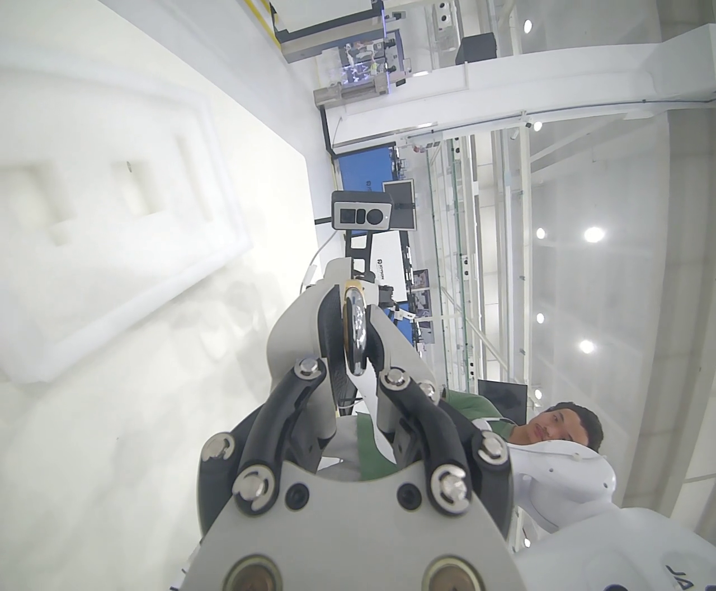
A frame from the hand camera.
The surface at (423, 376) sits 0.10m from the camera.
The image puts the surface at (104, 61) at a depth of 0.23m.
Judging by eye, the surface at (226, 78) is 1.73m from the camera.
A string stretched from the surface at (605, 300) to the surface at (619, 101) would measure 2.38m.
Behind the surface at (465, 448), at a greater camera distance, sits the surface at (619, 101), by 2.57m.
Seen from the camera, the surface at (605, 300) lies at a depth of 3.41m.
